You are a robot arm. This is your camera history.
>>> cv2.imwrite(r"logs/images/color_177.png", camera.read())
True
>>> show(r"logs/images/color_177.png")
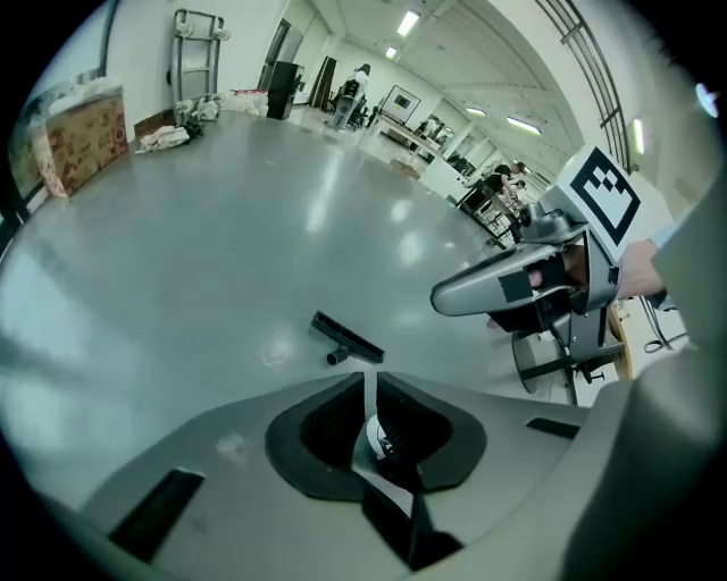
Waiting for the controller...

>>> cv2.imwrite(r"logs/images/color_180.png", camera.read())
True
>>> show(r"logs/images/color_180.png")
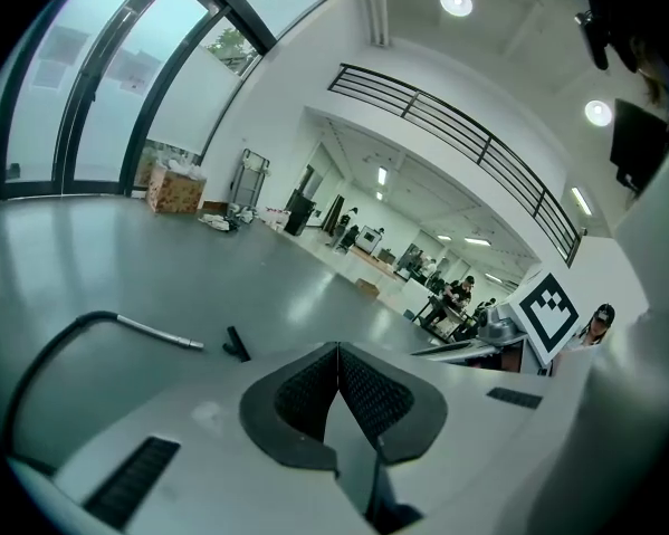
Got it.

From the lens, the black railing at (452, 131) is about 1965 millimetres away.
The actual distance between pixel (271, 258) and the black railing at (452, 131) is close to 3467 millimetres.
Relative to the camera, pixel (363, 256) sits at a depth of 3004 millimetres.
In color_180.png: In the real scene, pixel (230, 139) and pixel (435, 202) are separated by 4600 millimetres, point to point.
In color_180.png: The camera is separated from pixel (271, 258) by 2025 millimetres.
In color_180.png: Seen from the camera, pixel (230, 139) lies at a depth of 1734 millimetres.
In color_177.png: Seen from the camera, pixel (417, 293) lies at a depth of 794 millimetres.
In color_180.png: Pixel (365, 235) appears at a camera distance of 3255 millimetres.
